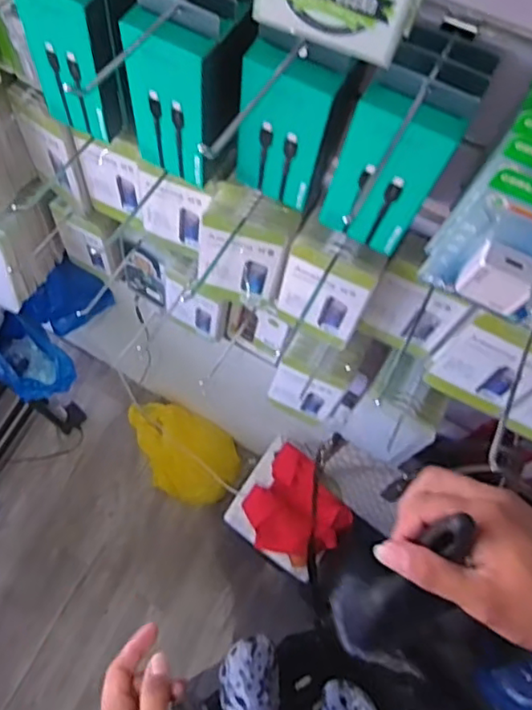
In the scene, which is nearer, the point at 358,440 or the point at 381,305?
the point at 381,305

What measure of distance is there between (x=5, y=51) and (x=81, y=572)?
4.873 feet

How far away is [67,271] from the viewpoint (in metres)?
1.12

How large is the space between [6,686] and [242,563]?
2.199ft

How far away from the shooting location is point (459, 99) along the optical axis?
0.38 m

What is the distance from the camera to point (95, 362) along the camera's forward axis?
6.204ft

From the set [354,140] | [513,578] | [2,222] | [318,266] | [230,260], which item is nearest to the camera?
[513,578]

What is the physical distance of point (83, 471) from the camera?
1.78m

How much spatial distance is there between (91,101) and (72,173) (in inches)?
8.19

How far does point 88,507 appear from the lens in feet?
5.77

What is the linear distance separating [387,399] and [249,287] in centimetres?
22.0

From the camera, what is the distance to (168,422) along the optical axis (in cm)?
170.8

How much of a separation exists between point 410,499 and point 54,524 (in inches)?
59.17

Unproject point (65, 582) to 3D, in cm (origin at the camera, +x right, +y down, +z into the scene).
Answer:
(-55.8, 61.5, 169.3)

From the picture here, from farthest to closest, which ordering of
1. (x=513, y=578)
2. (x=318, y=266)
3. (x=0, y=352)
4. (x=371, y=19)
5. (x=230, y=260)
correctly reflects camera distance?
(x=0, y=352)
(x=230, y=260)
(x=318, y=266)
(x=513, y=578)
(x=371, y=19)

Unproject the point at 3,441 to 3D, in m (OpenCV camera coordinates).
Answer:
(-0.697, 0.222, 1.564)

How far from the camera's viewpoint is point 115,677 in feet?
1.73

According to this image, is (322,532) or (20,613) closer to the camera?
(322,532)

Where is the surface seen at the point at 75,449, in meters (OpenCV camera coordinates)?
(-0.575, 0.275, 1.798)

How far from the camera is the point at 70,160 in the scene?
65.7cm

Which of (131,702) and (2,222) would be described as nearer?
(131,702)

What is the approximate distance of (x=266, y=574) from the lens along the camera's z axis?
176.1 centimetres

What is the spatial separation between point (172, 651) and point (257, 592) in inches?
10.54
